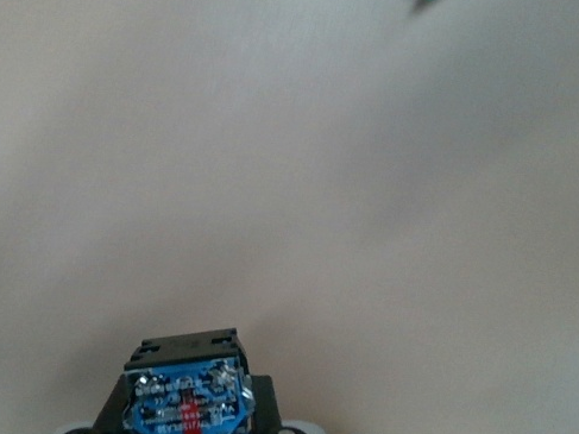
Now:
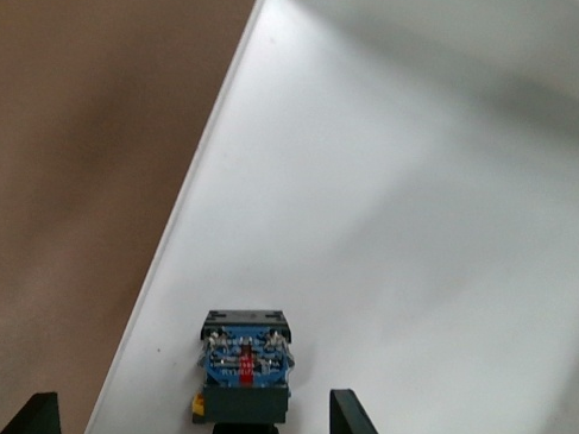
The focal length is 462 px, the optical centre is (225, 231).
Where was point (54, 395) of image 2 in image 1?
on the gripper
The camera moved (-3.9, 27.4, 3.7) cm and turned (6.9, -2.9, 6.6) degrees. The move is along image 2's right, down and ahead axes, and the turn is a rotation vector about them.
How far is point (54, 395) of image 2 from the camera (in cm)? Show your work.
Match in image 1: it moves with the camera, so can't triangulate
Depth by eye ≈ 14.8 cm
